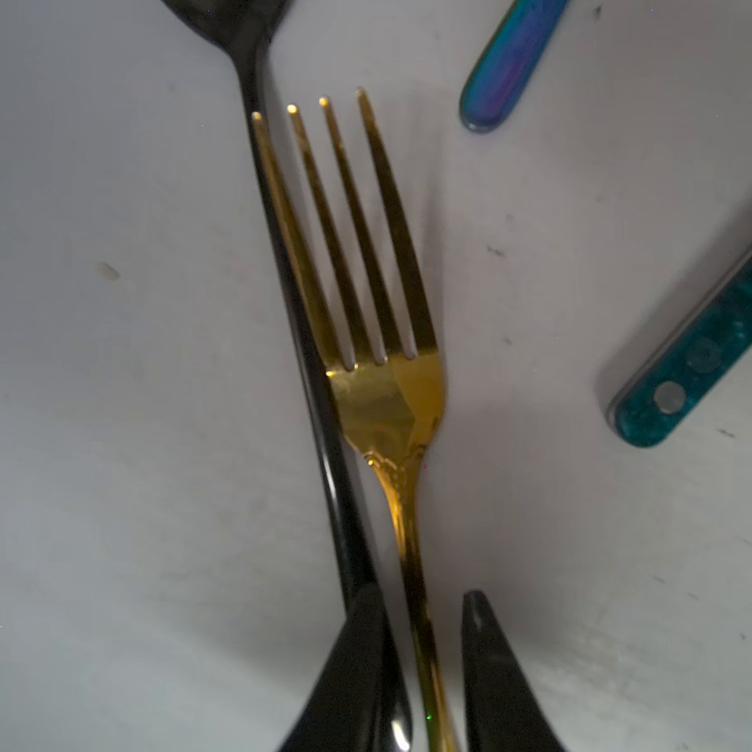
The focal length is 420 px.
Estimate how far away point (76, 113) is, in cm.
10.2
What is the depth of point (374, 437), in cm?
9.6
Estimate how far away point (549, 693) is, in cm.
10.0
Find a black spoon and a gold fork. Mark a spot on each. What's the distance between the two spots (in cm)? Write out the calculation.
Black spoon: at (234, 27), depth ~ 9.2 cm
Gold fork: at (388, 393), depth ~ 9.6 cm
Gap across the image ~ 8.2 cm
Depth gap = 9.6 - 9.2 = 0.4 cm
Straight-line distance = sqrt(gap across the image**2 + depth gap**2) = sqrt(8.2**2 + 0.4**2) = 8.2 cm
